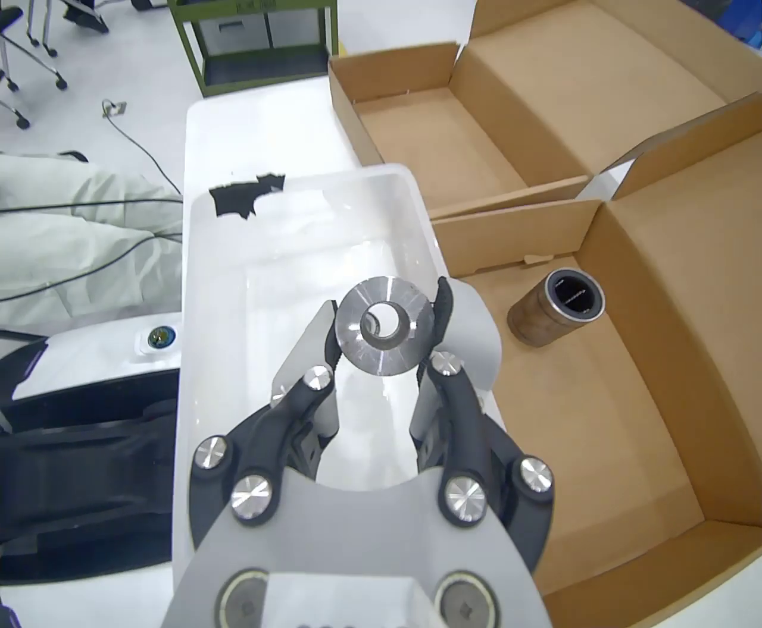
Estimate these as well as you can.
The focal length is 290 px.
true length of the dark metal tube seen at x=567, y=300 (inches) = 3.4
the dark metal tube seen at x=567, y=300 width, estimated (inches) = 1.9
